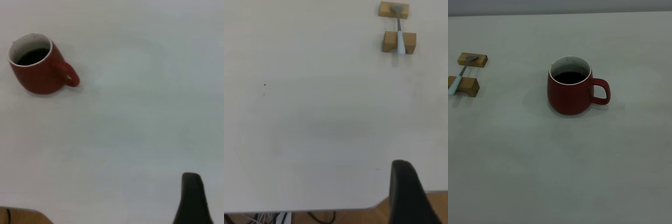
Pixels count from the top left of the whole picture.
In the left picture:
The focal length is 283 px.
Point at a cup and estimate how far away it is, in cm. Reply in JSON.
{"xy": [39, 65], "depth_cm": 50.3}
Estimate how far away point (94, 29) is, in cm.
66.3
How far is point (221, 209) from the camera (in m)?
0.461
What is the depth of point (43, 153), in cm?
51.2
